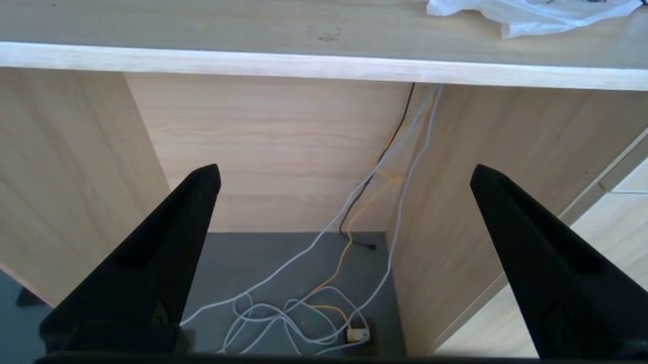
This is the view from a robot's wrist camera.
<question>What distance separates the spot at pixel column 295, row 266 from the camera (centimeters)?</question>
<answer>115.6</answer>
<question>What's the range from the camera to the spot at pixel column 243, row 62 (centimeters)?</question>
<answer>25.0</answer>
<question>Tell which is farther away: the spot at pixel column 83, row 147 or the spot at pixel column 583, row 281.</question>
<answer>spot at pixel column 83, row 147</answer>
